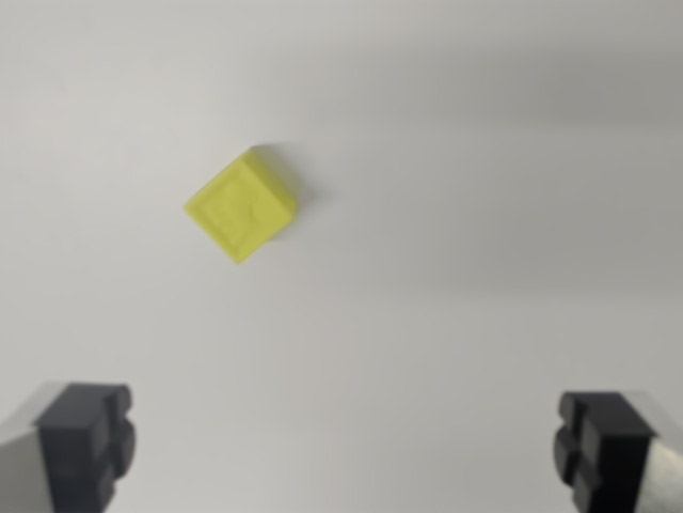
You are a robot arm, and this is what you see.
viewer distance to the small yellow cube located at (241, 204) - 37 cm
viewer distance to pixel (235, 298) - 44 cm
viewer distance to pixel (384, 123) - 40 cm
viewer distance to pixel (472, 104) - 40 cm
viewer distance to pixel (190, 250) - 43 cm
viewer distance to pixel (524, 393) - 48 cm
